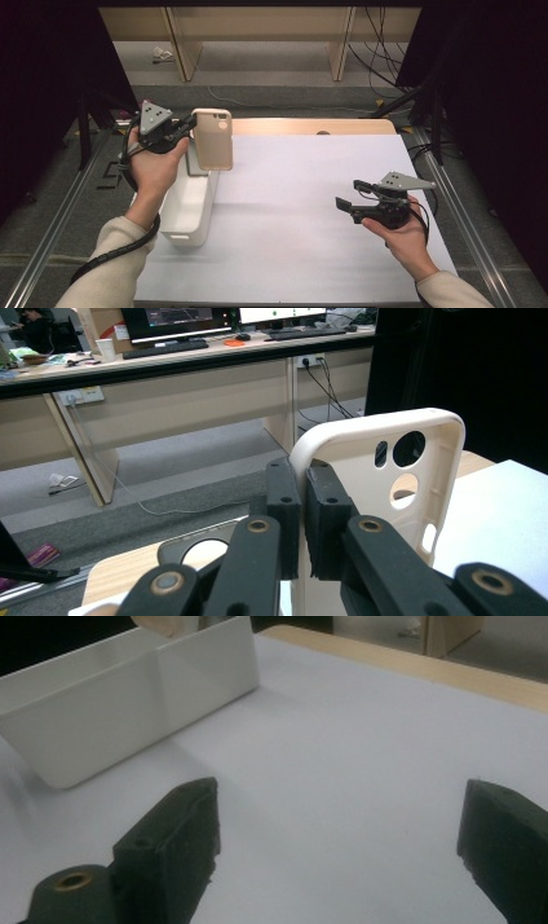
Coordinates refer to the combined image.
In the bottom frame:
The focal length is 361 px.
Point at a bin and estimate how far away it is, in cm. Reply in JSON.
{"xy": [124, 684], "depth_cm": 34.2}
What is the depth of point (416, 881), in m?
0.228
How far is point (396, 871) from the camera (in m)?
0.236
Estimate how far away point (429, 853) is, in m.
0.241
